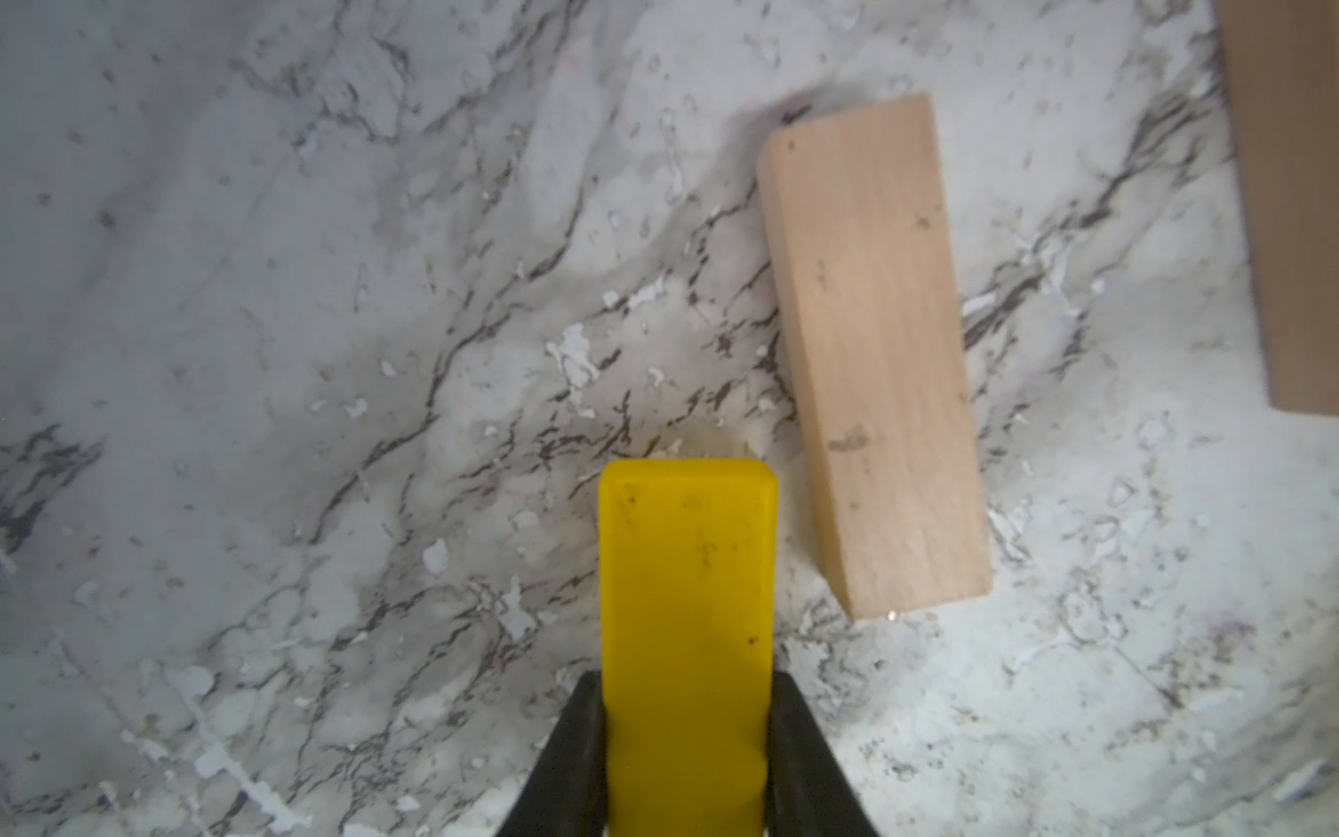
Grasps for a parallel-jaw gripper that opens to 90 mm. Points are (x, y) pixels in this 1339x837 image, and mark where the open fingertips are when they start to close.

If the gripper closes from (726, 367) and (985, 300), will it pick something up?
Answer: Yes

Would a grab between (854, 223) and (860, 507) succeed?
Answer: No

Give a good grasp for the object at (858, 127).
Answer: [[727, 398], [992, 342]]

